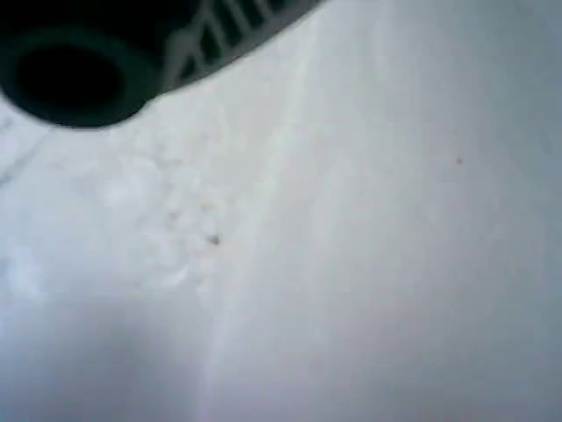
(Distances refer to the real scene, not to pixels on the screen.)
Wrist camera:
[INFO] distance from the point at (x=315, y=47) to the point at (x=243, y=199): 7.5 centimetres
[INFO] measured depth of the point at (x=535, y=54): 16.2 centimetres
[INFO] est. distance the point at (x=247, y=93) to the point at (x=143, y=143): 5.3 centimetres
